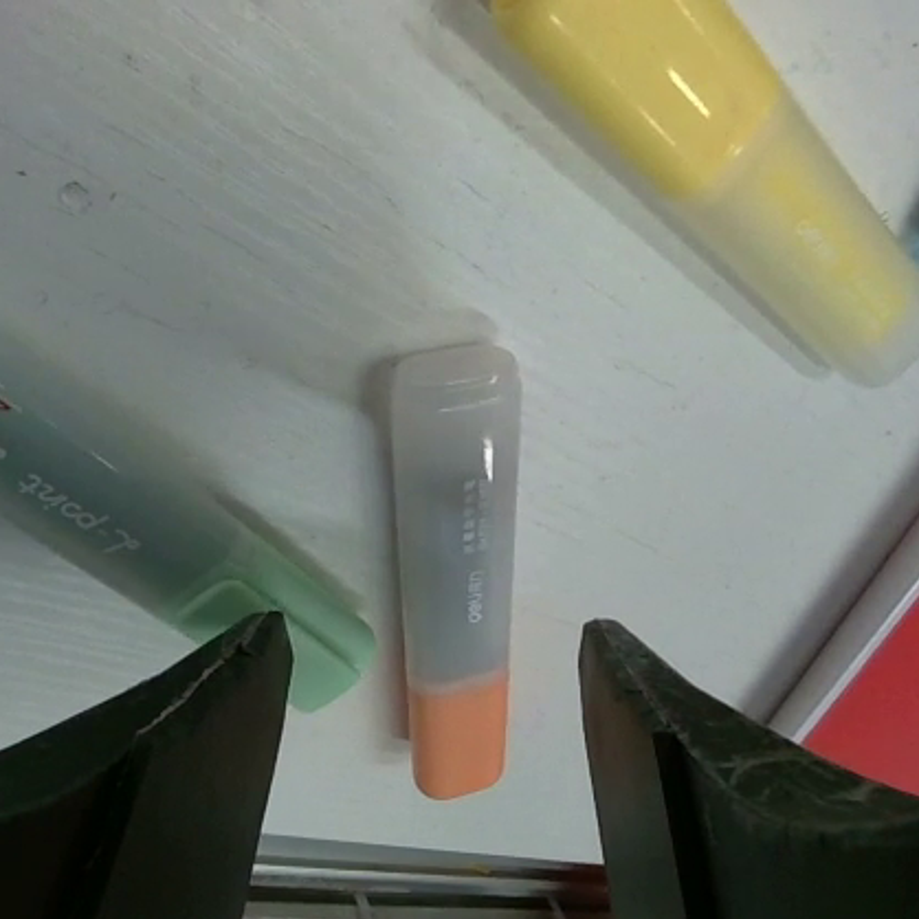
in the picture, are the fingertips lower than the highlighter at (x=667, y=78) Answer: yes
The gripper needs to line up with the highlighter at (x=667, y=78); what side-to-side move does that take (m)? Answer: right by 0.033 metres
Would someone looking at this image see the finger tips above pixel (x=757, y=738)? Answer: yes
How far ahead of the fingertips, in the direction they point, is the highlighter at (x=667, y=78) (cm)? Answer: 3.9 centimetres
